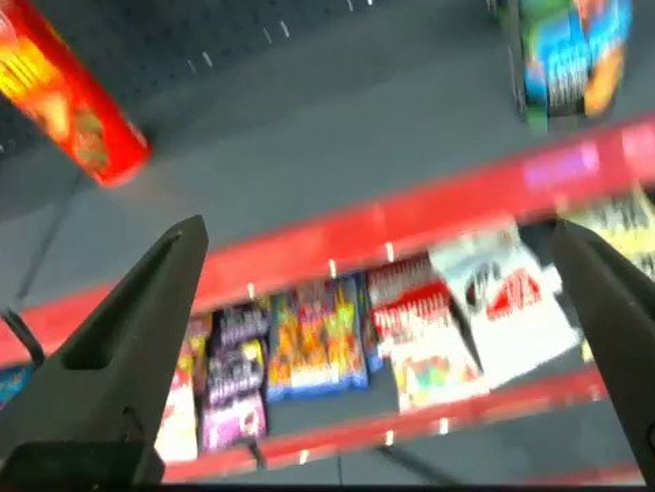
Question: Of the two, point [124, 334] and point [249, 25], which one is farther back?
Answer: Point [249, 25]

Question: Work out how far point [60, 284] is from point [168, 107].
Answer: 25 centimeters

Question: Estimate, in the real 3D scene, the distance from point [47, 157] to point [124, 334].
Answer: 59 centimeters

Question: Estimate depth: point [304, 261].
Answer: 33 centimeters

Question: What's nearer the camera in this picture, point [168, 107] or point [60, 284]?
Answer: Point [60, 284]

